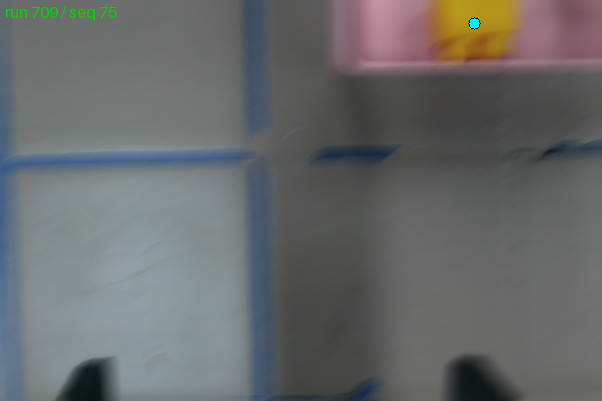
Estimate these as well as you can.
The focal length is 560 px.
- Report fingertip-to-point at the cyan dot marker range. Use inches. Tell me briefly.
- Approximately 16.3 in.
